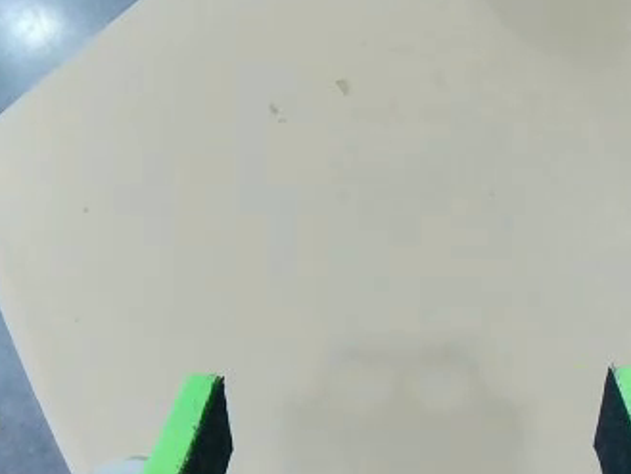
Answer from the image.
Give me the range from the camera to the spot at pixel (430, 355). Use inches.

18.8 in from the camera.

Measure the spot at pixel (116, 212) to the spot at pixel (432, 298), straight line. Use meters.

Best guess: 0.271 m.

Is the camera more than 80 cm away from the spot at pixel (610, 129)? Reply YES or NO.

NO

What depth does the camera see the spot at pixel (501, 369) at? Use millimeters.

About 461 mm.

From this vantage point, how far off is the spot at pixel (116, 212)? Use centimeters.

Looks like 56.7 cm.

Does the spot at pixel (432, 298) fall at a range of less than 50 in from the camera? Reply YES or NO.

YES

